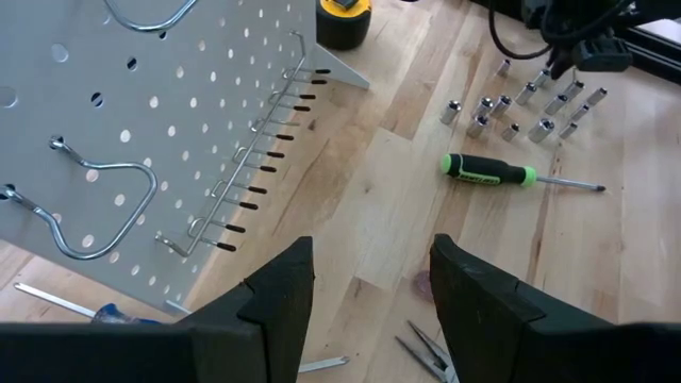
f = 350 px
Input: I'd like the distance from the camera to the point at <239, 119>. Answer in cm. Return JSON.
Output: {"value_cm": 28.6}
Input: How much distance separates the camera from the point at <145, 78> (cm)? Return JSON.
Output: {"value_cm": 17.4}
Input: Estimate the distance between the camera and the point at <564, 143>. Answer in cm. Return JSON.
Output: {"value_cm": 45.1}
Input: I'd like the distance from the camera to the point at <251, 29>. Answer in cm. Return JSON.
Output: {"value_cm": 25.8}
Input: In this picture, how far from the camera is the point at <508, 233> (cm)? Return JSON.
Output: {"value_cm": 37.8}
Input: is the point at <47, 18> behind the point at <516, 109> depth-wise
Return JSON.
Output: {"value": false}
